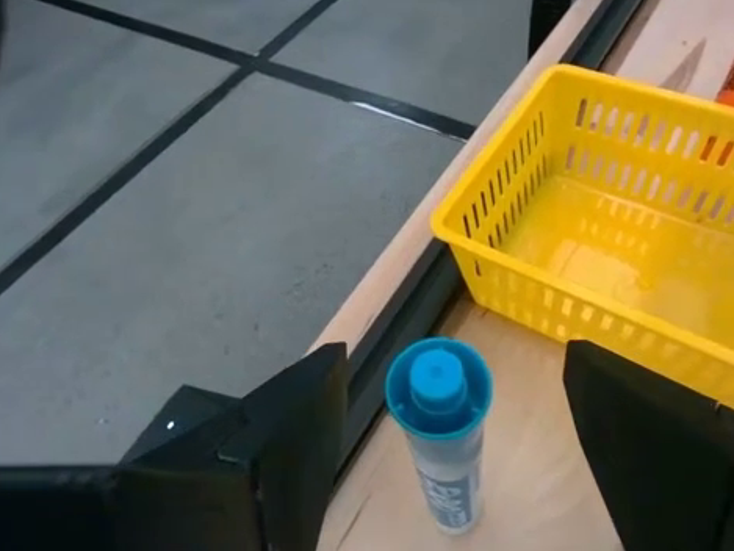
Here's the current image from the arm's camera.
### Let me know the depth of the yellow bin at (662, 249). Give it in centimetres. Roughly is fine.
~22 cm

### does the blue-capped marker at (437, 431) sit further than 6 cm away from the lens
Yes

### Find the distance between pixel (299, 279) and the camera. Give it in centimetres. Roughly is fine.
~134 cm

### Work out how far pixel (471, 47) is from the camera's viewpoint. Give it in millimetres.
~1766 mm

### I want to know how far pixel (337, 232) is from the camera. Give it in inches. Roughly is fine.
~55 in

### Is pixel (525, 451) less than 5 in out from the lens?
No

